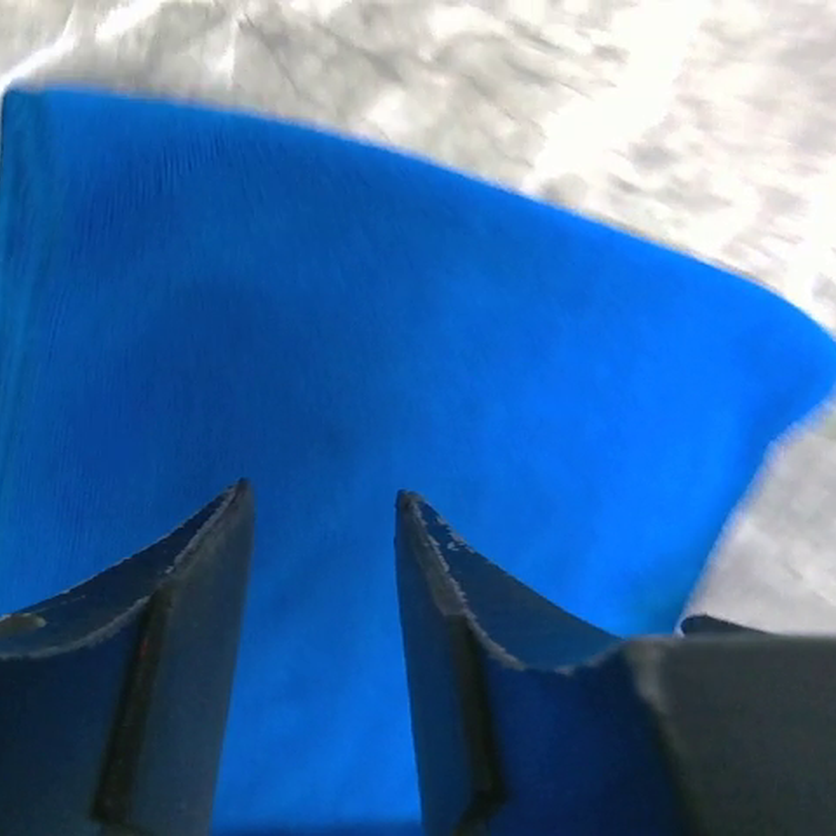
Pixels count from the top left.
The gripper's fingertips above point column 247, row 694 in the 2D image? yes
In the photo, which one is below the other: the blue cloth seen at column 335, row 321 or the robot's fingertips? the robot's fingertips
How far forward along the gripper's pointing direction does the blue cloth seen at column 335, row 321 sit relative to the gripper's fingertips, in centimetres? 4.8
